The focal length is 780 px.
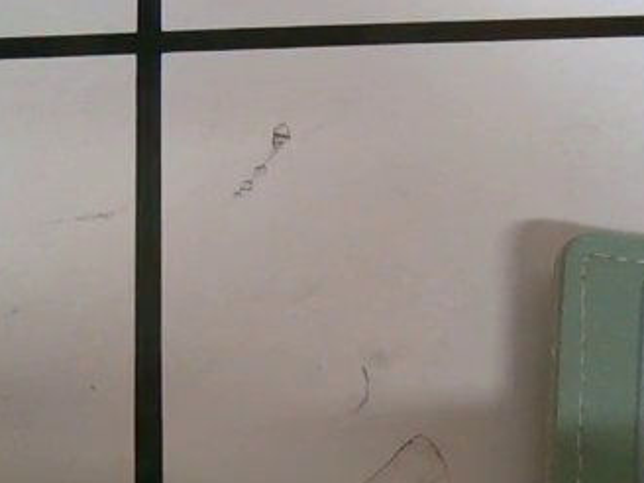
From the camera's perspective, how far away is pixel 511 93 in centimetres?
12.6

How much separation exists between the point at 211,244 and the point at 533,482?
58 millimetres

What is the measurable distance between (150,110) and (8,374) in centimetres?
4.5

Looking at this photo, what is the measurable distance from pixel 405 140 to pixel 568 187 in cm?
2.6

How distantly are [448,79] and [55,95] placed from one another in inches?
2.44

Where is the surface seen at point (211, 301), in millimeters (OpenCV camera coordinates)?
(-16, 9, 113)

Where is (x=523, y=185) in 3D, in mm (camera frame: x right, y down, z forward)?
(31, -8, 121)

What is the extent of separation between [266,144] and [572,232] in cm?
4.9

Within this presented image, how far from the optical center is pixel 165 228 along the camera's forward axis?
0.385ft

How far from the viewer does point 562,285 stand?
0.372 ft

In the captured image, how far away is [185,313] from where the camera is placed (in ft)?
0.369

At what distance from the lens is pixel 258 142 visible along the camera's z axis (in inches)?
4.82

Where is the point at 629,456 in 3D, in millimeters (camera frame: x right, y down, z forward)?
(41, 28, 100)

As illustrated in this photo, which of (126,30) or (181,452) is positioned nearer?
(181,452)

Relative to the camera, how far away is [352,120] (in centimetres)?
12.4

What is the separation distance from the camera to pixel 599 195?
0.396 ft

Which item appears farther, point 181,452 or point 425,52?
point 425,52

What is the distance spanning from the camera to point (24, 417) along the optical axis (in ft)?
0.350

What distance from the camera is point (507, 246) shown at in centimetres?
11.7

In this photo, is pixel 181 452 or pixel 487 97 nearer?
pixel 181 452
